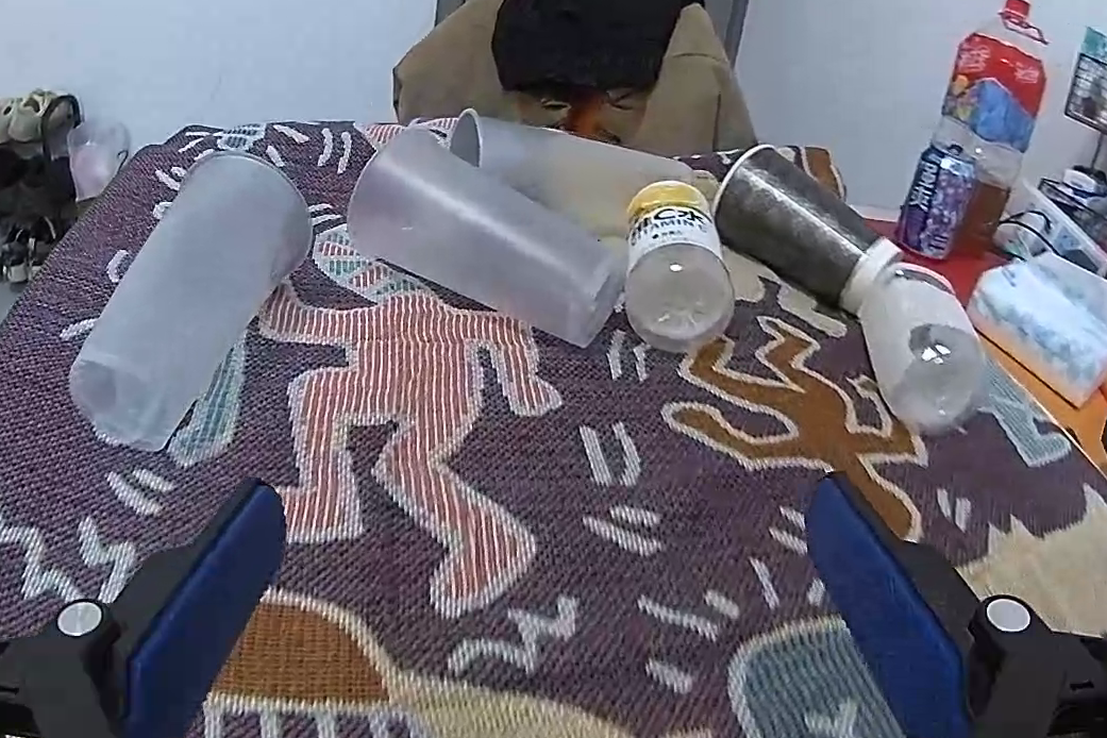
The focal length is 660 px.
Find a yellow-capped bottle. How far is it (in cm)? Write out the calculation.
Position in the image: (674, 265)
Endpoints: (627, 266), (727, 266)
Size in the image = 727 - 627 = 100 px
Real size ≈ 5.8 cm
Depth = focal length * real size / size in the image = 660 * 5.8 / 100 = 38.3 cm
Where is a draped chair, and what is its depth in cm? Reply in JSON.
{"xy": [585, 64], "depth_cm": 99.4}
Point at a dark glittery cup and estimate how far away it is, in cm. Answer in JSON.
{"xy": [798, 228], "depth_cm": 44.7}
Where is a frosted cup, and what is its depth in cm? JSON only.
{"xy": [190, 297], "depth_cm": 27.3}
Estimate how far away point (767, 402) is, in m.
0.349
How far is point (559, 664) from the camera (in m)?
0.200
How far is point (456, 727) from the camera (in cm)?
17.6
